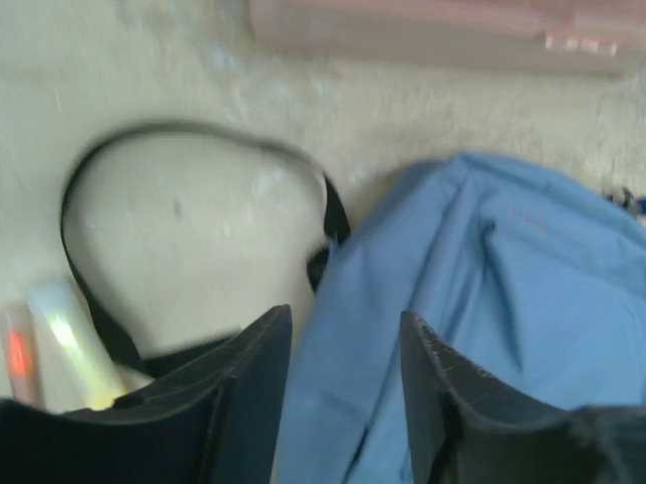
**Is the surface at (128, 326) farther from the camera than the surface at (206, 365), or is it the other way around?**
the surface at (128, 326)

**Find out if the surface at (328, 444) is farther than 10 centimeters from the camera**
yes

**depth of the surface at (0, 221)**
27.5 centimeters

